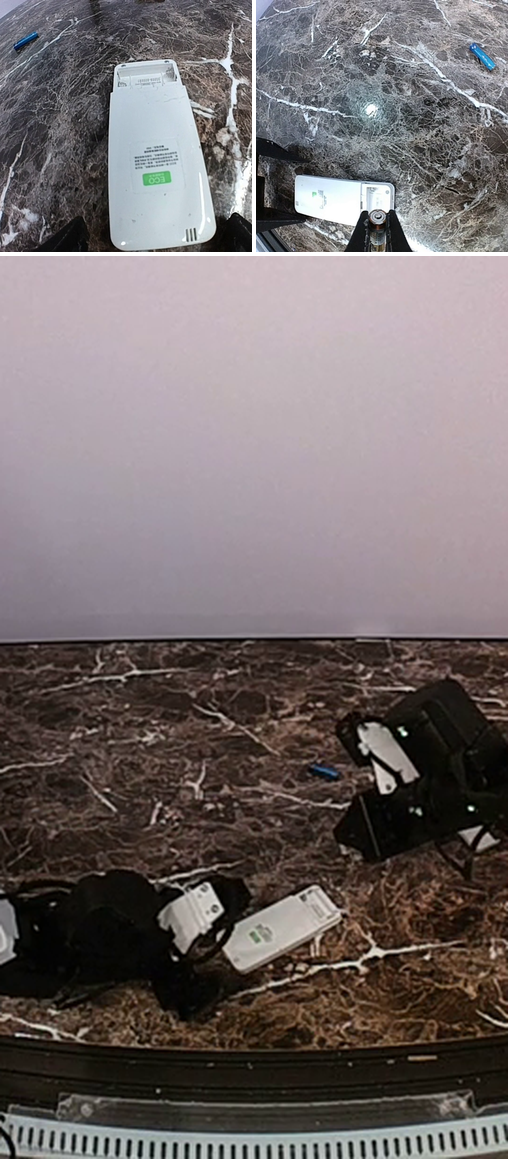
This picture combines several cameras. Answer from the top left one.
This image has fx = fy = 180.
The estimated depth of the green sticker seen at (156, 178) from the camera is 9.4 centimetres.
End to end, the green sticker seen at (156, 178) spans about 1.4 centimetres.
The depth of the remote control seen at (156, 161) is 9.9 centimetres.
